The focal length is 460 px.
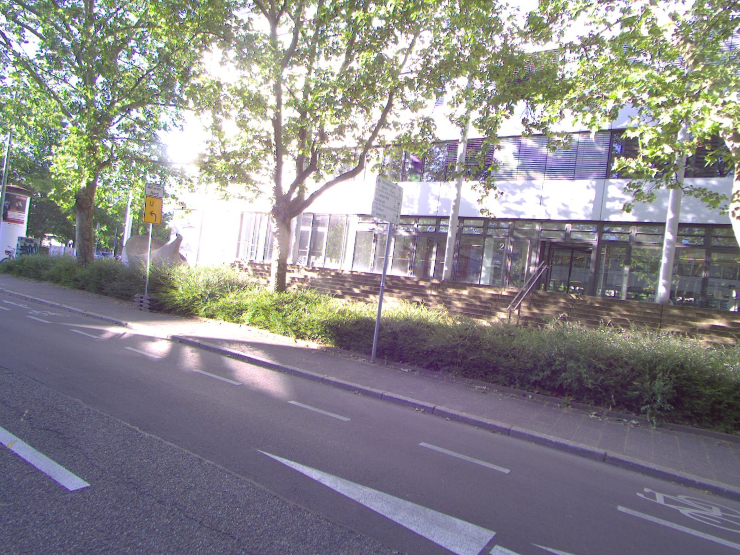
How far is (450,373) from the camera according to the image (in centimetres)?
861

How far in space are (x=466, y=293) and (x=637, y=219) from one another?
7833mm

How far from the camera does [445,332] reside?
377 inches

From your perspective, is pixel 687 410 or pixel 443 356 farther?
pixel 443 356

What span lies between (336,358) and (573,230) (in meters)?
16.9

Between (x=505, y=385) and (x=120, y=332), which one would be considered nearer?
(x=505, y=385)

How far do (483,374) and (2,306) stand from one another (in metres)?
11.7

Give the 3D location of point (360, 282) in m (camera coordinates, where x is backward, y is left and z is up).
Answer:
(-19.22, 0.40, -0.21)

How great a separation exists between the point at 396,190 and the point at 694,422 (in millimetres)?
6239

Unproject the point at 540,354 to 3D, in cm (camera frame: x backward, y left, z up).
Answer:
(-773, -292, -127)

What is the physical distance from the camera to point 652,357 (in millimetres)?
6920

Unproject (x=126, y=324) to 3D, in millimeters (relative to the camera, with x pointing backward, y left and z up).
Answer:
(-10812, 5750, -1071)

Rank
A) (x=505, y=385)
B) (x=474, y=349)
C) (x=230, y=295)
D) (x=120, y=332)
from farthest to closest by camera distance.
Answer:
(x=230, y=295) > (x=120, y=332) > (x=474, y=349) > (x=505, y=385)

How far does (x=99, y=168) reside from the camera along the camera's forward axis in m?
17.4

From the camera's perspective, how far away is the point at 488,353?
8391 millimetres

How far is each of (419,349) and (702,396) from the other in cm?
458

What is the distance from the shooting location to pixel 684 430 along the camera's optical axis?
6502 millimetres

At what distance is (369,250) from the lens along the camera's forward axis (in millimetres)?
26797

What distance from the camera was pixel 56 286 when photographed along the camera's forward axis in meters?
16.8

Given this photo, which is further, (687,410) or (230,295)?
(230,295)

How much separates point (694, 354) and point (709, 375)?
1.66 feet

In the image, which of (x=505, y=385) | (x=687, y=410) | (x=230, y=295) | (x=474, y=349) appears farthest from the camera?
(x=230, y=295)

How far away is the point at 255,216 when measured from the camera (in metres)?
30.4
